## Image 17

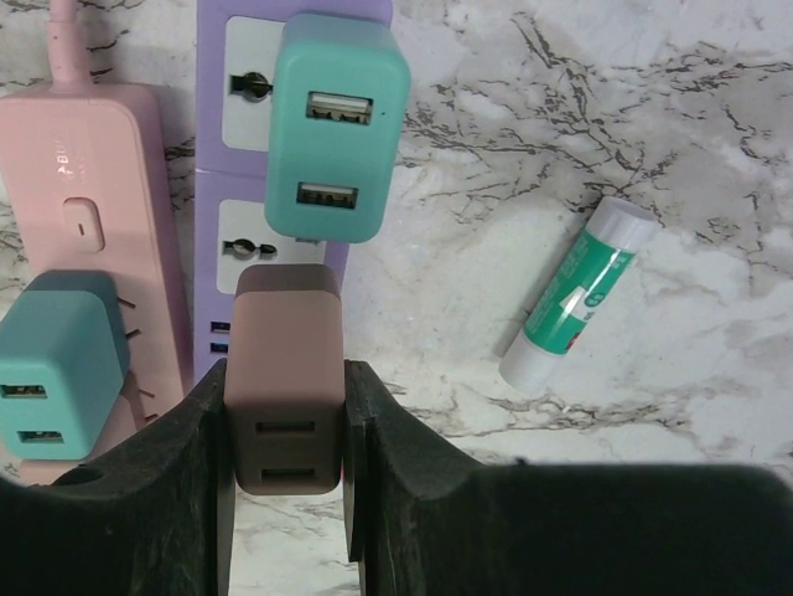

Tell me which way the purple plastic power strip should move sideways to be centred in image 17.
right
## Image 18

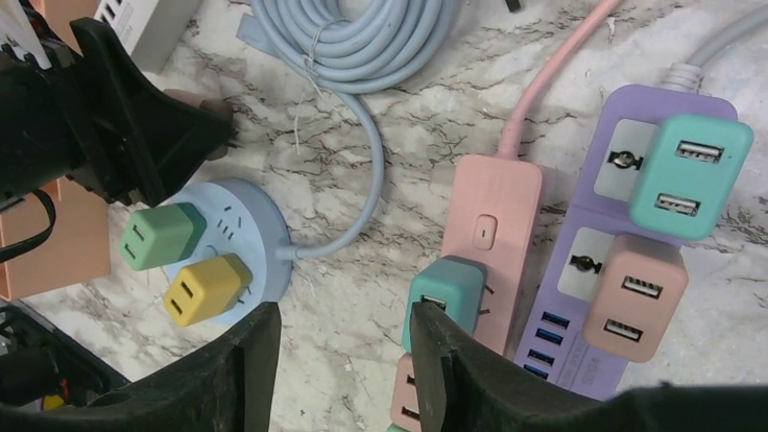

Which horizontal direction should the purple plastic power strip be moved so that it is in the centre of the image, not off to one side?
left
